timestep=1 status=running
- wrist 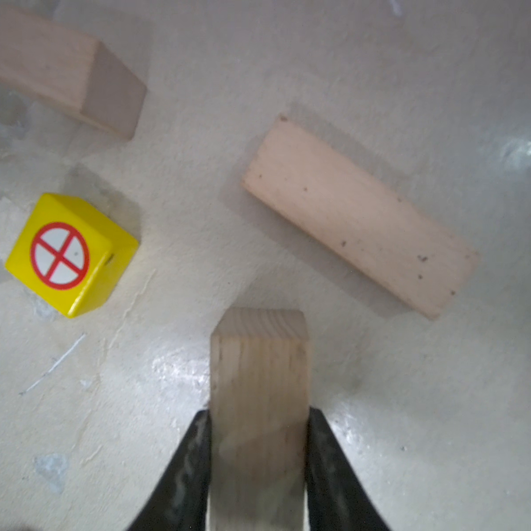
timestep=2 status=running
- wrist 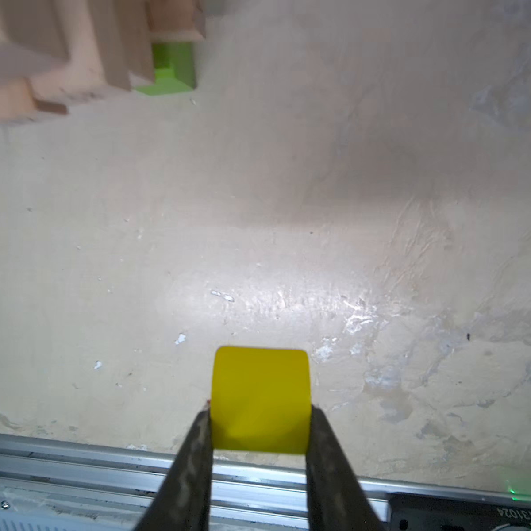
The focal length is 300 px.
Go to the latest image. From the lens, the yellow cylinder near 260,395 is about 8.8 cm away.
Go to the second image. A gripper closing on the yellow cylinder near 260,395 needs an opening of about 3.0 cm.
